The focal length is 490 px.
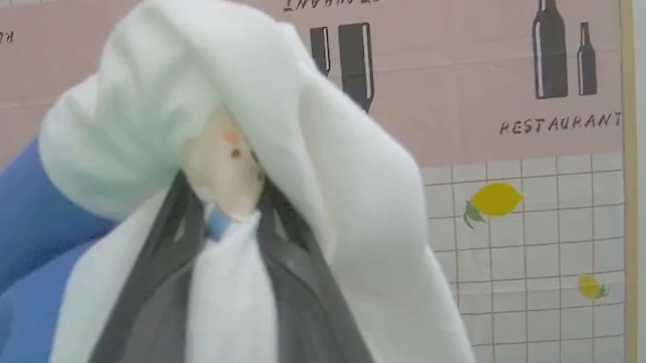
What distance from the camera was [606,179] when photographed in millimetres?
837

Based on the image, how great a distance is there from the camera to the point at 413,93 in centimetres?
78.4

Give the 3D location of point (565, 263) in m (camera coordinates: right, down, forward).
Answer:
(0.356, 0.121, 0.850)

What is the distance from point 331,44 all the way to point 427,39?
0.14 meters

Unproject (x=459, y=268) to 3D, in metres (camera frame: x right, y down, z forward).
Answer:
(0.201, 0.130, 0.831)

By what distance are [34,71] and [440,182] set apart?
25.62 inches

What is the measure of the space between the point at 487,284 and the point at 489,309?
0.04 m

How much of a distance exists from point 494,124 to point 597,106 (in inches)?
5.95

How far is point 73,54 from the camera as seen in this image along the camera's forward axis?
697mm

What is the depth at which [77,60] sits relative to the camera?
0.70m

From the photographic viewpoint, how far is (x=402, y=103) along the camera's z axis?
78.4cm

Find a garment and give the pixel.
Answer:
(263, 103)

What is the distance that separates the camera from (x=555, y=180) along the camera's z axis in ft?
2.72

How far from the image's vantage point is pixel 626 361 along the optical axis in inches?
34.95

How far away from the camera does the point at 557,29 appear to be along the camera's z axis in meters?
0.80
